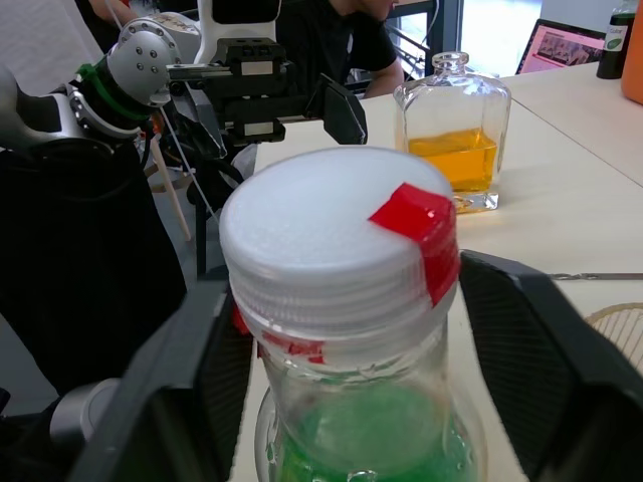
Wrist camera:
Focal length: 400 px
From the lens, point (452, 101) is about 32.3 centimetres away.
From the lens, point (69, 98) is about 32.1 centimetres away.
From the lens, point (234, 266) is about 6.5 centimetres away.
